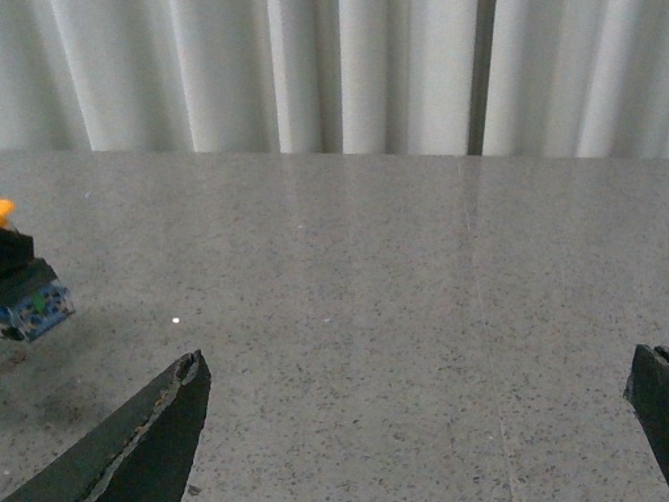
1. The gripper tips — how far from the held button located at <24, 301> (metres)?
0.272
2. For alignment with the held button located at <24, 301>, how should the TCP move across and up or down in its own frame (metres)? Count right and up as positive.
[-0.197, -0.101]
